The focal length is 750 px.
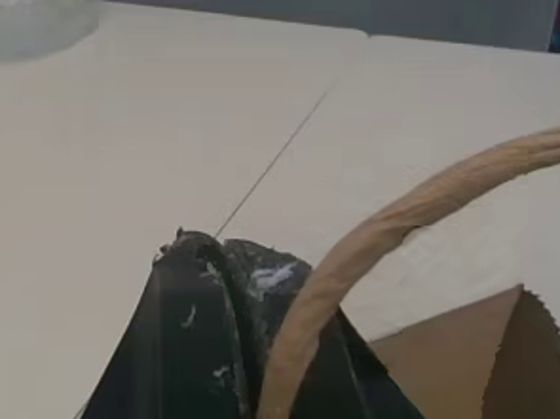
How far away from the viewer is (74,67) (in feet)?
2.059

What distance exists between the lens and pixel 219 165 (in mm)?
490

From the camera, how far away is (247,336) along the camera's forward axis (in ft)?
0.233

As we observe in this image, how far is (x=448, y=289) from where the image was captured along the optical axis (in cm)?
39.3

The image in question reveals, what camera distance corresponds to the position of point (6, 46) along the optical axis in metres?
0.646

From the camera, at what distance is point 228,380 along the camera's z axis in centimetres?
6.4

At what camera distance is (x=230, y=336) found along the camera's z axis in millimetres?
69

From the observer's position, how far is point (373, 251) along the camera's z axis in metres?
0.069

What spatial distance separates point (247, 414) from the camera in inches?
2.47
